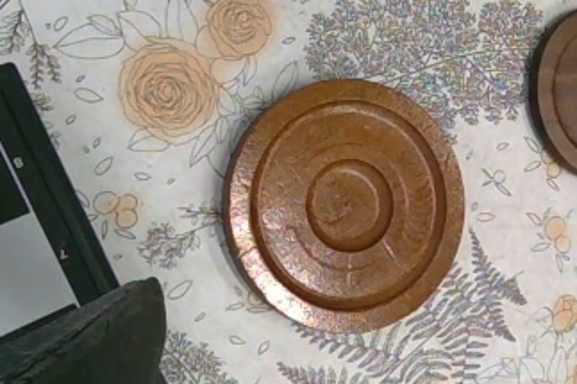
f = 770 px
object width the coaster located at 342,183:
10.8 centimetres
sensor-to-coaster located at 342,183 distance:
33.5 centimetres
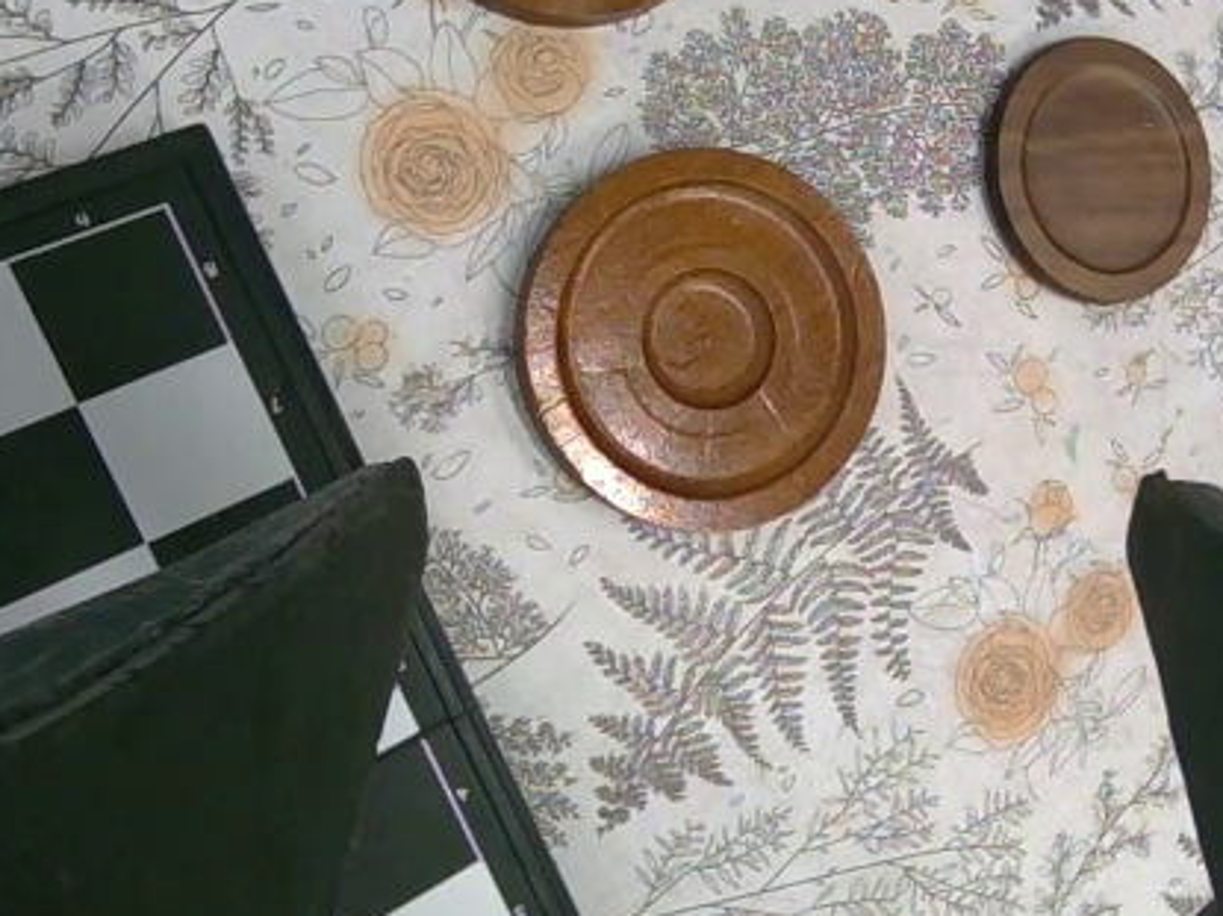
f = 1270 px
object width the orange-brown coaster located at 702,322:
10.8 centimetres
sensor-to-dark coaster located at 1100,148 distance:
42.4 centimetres
